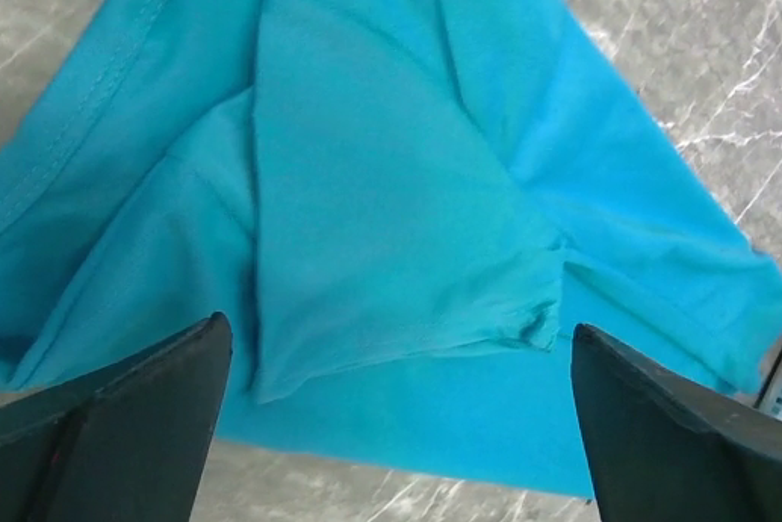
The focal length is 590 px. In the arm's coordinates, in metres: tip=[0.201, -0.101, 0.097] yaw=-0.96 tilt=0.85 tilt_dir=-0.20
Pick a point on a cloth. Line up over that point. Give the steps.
Cloth: pixel (332, 124)
Going straight down, the gripper lands at: (268, 257)
Error right in the picture ≈ 0.029 m
Error up in the picture ≈ 0.043 m
Picture right, in the arm's axes = (cos(yaw), sin(yaw)) = (cos(-0.96), sin(-0.96)) = (0.574, -0.819)
Picture up, in the arm's axes = (-sin(yaw), cos(yaw)) = (0.819, 0.574)
Move = error right × picture right + error up × picture up = 0.029 × (0.574, -0.819) + 0.043 × (0.819, 0.574) = (0.052, 0.001) m
New position = tip + move = (0.201, -0.101) + (0.052, 0.001) = (0.253, -0.100) m
Length of the move = √(0.052² + 0.001²) = 0.052 m
Already lined up (within 0.02 m)? 0.052 ≥ 0.02, so no
